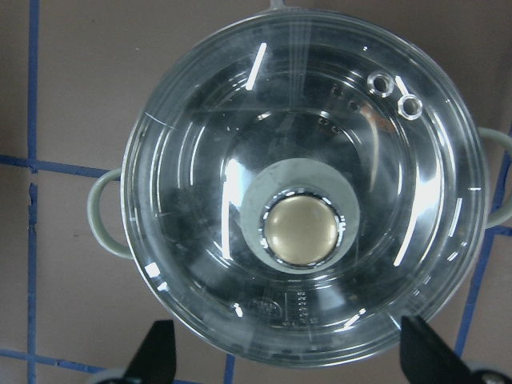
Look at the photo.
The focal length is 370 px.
lateral correction for the knob seen at (300, 233): right
gripper advance to level with the knob seen at (300, 233): 3.5 cm
the knob seen at (300, 233) offset above or below gripper aim (wrist camera): up: 3.3 cm
